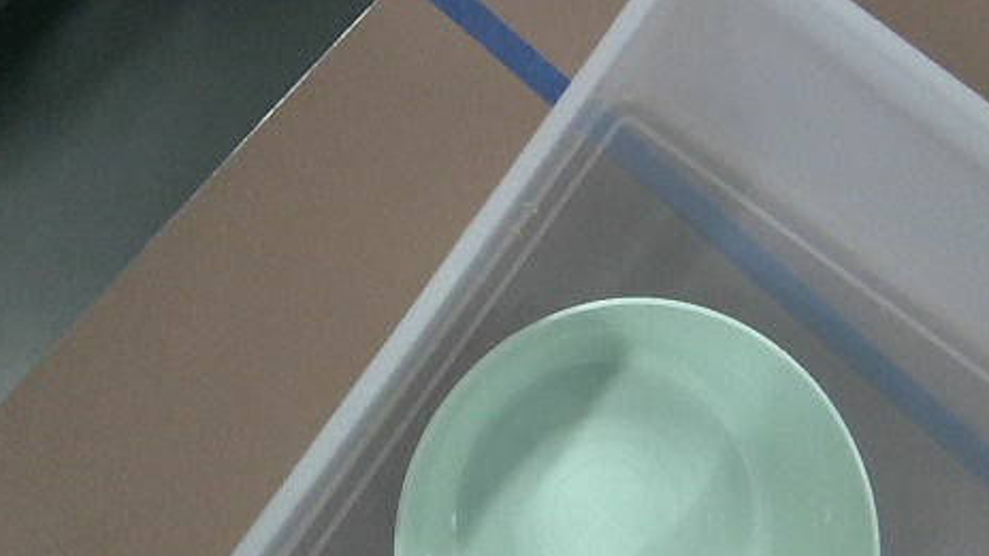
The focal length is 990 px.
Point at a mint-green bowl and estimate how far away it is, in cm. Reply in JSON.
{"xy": [638, 514], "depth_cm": 28.6}
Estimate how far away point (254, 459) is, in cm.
27.8
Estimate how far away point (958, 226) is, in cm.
25.4
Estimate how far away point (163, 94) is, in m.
1.096
